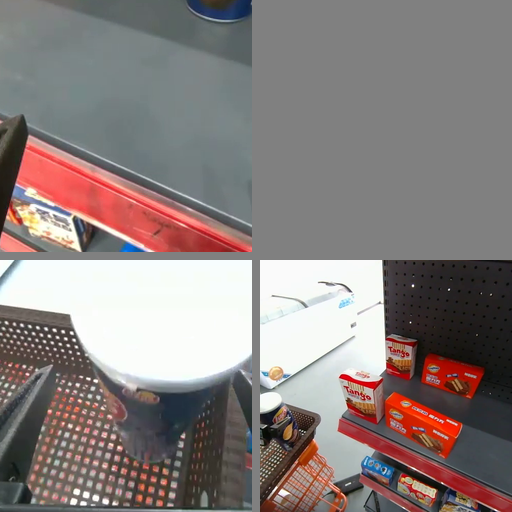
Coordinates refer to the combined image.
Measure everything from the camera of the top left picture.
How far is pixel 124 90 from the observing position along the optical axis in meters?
0.263

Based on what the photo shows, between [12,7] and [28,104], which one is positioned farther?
[12,7]

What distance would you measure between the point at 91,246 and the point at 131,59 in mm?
395

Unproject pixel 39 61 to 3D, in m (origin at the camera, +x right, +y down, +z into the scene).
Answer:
(-0.073, -0.054, 0.284)

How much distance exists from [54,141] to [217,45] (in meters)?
0.167

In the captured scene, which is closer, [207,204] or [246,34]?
[207,204]

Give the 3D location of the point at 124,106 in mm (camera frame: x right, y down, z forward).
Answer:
(0, -15, 253)

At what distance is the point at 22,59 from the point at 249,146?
0.644 feet

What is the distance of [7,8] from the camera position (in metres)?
0.333

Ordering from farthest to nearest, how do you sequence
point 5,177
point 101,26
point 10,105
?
point 101,26, point 10,105, point 5,177

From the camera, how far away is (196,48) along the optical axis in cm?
29.4

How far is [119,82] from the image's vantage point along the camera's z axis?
10.55 inches

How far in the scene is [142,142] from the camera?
0.233 m

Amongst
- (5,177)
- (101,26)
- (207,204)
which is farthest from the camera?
(101,26)

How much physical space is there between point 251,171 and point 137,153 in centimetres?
7.7

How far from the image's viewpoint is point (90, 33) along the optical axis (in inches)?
12.08

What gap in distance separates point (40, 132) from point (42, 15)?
139mm

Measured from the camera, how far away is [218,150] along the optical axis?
0.750 ft

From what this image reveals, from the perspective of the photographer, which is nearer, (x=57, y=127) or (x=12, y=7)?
(x=57, y=127)

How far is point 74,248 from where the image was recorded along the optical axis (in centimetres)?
55.6

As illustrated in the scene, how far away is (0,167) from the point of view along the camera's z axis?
0.097m

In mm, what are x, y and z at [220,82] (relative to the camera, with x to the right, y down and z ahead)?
(77, -36, 269)

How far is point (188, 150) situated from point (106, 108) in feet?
0.225
